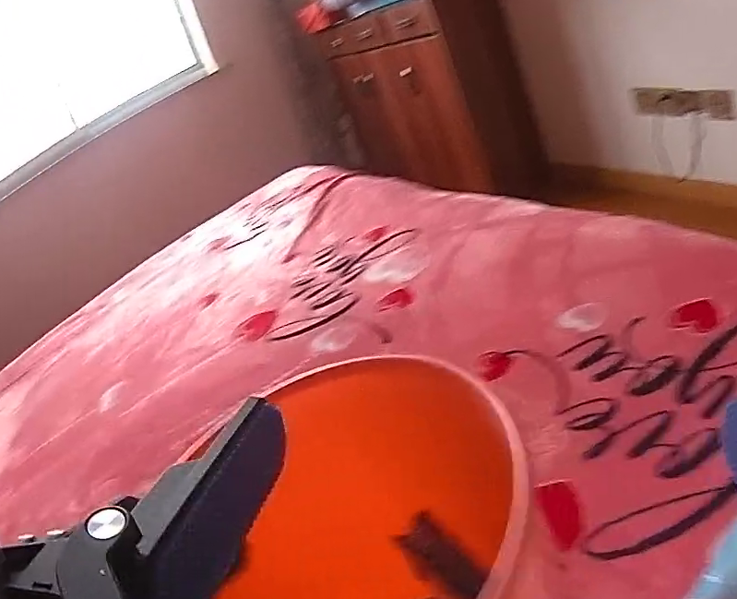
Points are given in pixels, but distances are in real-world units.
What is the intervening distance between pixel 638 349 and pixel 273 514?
400 millimetres

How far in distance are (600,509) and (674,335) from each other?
215 millimetres

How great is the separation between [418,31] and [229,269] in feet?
3.629

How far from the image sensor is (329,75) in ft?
8.397

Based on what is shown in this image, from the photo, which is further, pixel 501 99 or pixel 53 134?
pixel 53 134

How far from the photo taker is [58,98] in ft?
7.343

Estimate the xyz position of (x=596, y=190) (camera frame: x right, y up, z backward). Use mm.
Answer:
(805, 387, -1883)

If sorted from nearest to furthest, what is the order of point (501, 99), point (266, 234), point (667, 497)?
1. point (667, 497)
2. point (266, 234)
3. point (501, 99)

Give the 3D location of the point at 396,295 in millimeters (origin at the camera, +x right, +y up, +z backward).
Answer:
(40, 5, -825)

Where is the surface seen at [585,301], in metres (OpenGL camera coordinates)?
(0.252, -0.004, -0.631)

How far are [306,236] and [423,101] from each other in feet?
3.452

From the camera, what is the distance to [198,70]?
2.473 metres

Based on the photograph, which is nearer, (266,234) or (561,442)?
(561,442)

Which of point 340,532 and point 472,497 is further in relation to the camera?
point 340,532

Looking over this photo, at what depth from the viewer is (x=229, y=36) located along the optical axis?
2434 millimetres

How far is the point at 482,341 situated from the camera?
66.4cm

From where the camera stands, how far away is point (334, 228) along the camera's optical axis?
1.165 metres

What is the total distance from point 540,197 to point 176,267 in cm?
131.7

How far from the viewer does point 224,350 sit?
92.1 cm

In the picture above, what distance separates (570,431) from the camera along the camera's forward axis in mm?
501

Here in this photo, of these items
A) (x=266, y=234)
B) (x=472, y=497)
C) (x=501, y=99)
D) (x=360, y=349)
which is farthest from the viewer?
(x=501, y=99)

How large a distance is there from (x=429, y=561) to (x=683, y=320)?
1.255ft

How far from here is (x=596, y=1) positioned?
4.738 ft
